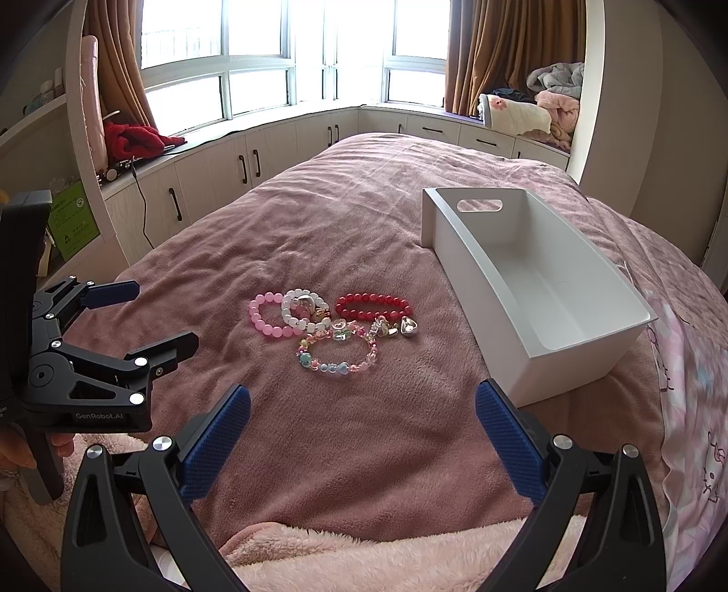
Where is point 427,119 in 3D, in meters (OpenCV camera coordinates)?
(0.413, -1.189, 1.495)

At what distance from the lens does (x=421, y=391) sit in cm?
24.7

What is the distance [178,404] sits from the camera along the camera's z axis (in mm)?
229

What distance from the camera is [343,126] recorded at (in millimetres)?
1543

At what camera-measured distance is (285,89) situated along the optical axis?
1.69 meters

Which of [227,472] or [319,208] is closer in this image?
[227,472]

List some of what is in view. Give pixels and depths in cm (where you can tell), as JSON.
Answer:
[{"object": "empty white bin", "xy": [537, 291], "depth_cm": 34.1}, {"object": "fluffy pale pink blanket", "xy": [386, 555]}]

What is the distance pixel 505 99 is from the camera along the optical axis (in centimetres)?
120.1

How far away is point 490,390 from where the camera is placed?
0.10 m

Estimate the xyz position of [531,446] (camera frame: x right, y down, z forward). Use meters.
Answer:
(0.052, 0.044, 0.067)

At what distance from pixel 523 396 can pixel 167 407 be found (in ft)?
1.14

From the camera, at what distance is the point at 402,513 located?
169mm

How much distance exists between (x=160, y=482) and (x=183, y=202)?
1.04m

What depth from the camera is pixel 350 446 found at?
0.21 metres

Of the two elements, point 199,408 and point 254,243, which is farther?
point 254,243

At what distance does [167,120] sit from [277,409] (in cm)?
171.3

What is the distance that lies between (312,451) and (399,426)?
7.9cm

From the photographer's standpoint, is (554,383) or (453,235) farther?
(453,235)
